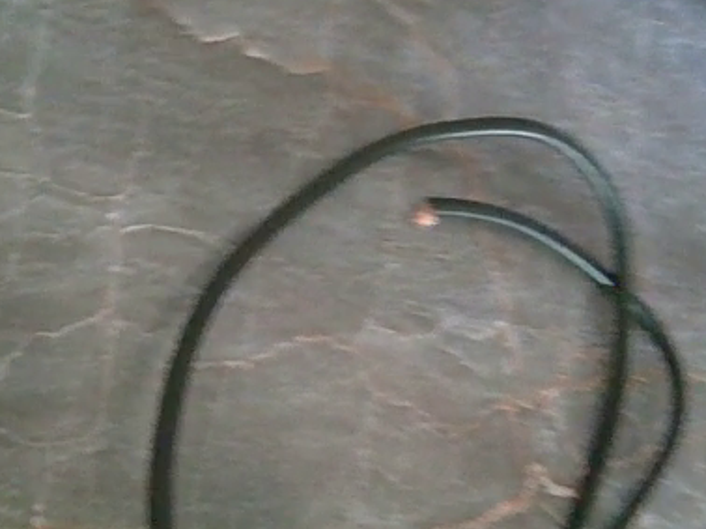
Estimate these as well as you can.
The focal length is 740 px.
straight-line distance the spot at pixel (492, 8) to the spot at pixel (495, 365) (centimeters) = 6.7
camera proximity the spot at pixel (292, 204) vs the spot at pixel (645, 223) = spot at pixel (292, 204)
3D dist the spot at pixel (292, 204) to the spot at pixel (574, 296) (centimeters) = 6.3
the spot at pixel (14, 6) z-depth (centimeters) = 10.1
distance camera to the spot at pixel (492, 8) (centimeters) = 14.5
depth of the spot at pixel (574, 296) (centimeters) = 14.8
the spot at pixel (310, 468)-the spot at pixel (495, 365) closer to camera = spot at pixel (310, 468)
